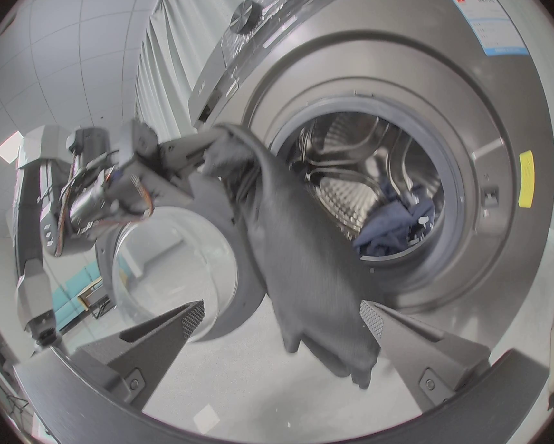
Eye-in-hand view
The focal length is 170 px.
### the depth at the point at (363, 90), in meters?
0.139 m

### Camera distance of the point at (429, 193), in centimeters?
35.2 cm

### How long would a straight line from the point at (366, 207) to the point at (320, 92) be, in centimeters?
42.2 cm

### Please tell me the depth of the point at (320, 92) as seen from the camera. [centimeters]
17.2 cm

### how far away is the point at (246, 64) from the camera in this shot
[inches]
7.6 in

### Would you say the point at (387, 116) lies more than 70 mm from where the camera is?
yes

